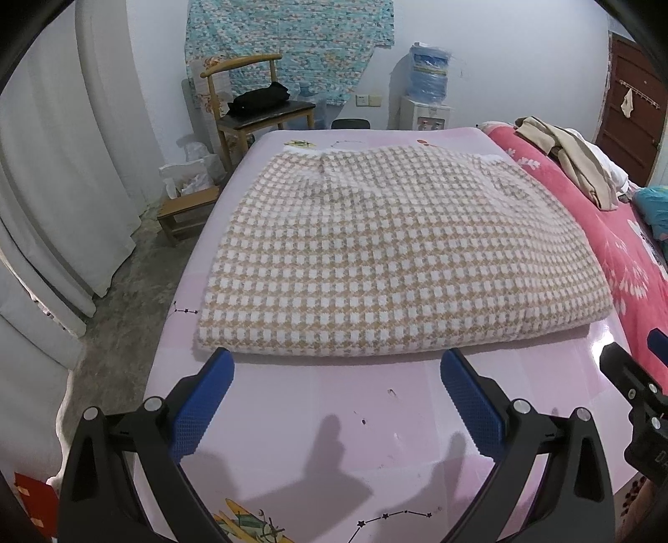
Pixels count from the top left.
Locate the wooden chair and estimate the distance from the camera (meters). (268, 117), 0.897m
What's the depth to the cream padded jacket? No cream padded jacket in view, so I can't say.
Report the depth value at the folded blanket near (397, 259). 0.207m
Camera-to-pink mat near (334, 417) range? 0.176m
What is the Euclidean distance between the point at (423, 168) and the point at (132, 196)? 1.573m
